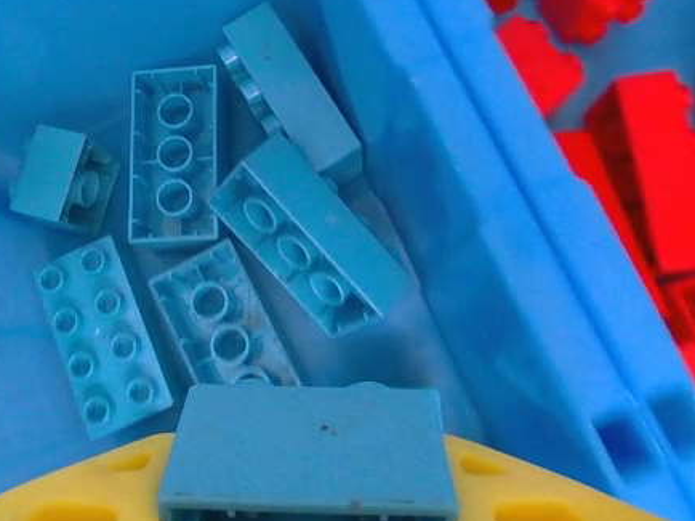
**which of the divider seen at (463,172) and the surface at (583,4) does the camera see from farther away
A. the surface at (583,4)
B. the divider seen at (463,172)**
A

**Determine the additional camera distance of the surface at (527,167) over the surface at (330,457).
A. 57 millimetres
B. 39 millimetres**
A

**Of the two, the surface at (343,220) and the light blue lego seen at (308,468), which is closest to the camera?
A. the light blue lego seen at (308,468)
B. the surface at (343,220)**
A

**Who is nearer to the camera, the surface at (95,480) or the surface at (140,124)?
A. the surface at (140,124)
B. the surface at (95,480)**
B

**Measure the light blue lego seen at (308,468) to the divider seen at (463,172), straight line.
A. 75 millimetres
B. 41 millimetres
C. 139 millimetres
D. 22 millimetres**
A

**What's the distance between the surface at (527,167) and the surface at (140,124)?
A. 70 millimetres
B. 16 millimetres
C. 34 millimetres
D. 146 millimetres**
D

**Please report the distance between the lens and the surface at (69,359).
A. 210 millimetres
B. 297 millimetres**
A

